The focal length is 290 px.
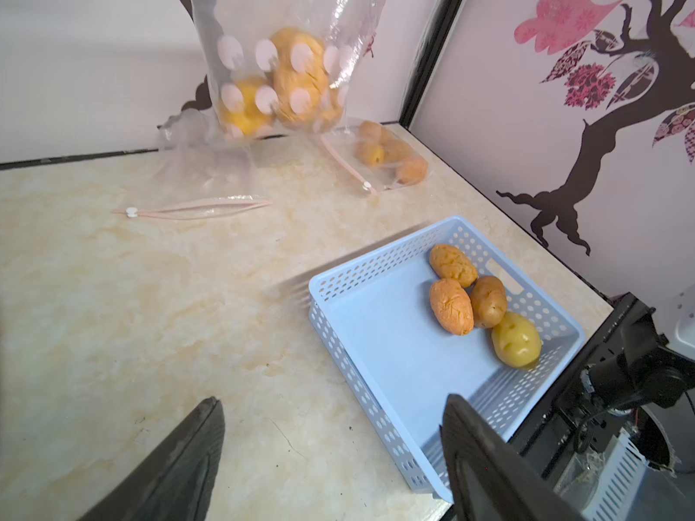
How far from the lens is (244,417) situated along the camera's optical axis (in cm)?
33.5

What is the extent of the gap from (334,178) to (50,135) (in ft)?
1.736

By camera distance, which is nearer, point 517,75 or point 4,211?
point 4,211

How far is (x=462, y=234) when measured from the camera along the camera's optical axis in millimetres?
548

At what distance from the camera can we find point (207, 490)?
0.283ft

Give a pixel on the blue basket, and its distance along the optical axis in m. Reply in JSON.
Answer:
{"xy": [358, 266], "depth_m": 0.429}

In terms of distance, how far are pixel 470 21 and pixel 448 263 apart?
25.18 inches

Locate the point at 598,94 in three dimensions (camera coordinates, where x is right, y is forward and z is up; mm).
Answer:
(509, 618, 317)

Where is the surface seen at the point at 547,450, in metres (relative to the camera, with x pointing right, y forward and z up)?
(0.265, 0.417, -0.236)

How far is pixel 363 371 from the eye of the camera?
0.324 m

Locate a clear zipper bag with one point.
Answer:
(281, 82)

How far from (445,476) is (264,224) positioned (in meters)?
0.423

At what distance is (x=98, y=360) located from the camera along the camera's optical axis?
32.4 centimetres

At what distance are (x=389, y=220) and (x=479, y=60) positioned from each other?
0.500m

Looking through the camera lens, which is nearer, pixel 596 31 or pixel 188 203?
pixel 188 203

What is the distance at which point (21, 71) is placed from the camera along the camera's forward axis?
40.3 cm

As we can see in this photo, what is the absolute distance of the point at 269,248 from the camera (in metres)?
0.489

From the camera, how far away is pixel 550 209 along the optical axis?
746 mm

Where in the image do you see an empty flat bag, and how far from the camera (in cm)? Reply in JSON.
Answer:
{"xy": [202, 180], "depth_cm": 54.3}

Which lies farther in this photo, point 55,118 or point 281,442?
point 55,118
